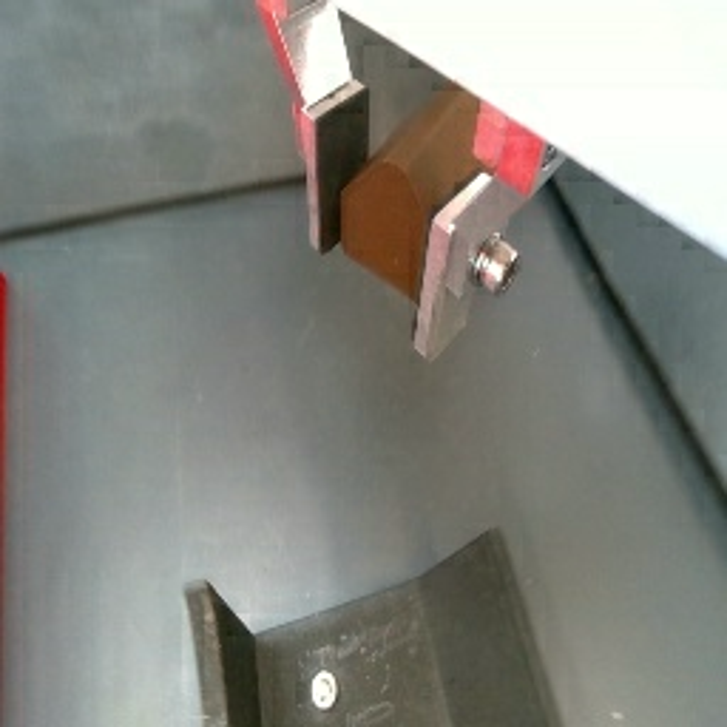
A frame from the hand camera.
deeper of the point at [481, 464] and the point at [540, 123]: The point at [481, 464].
the point at [83, 538] distance from viewpoint: 202 mm.
closest between the point at [86, 137] and the point at [140, 560]: The point at [140, 560].
